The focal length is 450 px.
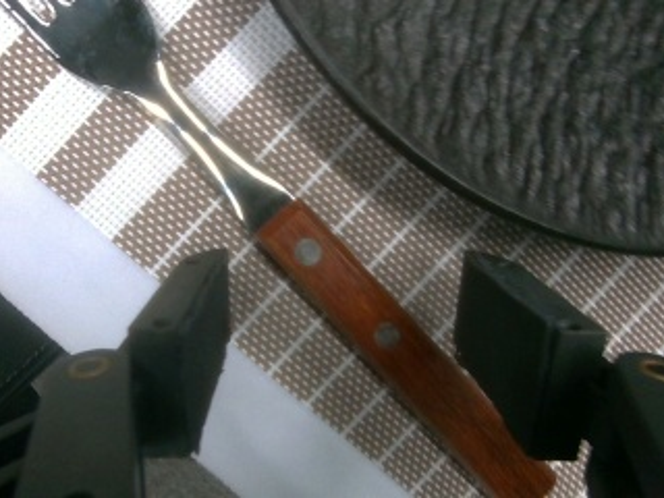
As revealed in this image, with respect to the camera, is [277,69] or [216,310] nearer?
[216,310]

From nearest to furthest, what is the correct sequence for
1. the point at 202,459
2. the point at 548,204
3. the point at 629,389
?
the point at 629,389 → the point at 548,204 → the point at 202,459

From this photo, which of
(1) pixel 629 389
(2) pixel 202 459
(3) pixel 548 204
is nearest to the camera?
(1) pixel 629 389

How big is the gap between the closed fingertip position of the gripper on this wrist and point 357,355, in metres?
0.022

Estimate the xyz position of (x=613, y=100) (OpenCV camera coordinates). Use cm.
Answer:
(6.2, -3.3, 10.3)

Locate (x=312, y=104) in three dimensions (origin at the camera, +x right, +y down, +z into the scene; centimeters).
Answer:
(-0.5, -3.4, 10.6)

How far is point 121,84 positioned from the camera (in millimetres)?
99

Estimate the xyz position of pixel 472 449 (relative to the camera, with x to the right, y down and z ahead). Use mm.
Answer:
(29, 42, 96)

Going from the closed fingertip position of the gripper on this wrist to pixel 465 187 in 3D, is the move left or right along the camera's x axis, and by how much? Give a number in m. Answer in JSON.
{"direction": "right", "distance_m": 0.025}

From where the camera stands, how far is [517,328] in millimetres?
76

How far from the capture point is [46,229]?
0.335ft

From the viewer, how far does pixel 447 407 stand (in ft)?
0.320

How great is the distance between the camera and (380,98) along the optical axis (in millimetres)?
87

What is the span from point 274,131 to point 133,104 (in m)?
0.033

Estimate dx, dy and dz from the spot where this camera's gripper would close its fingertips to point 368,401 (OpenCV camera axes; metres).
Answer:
(0.008, 0.034, 0.007)

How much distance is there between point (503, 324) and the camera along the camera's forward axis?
3.16 inches

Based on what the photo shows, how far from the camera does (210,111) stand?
0.340 ft

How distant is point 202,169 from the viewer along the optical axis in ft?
0.344

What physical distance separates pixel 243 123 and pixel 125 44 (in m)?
0.031

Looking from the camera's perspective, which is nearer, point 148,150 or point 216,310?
point 216,310

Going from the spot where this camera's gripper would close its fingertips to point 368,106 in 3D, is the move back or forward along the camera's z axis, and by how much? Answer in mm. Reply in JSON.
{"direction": "back", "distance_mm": 27}

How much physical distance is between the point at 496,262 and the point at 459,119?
30 mm

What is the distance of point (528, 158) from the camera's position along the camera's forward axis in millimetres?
97

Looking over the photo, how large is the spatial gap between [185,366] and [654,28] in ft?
0.401

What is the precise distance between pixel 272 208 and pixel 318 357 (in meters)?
0.040

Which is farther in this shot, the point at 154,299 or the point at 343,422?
the point at 343,422

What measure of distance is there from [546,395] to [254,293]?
6.7 centimetres
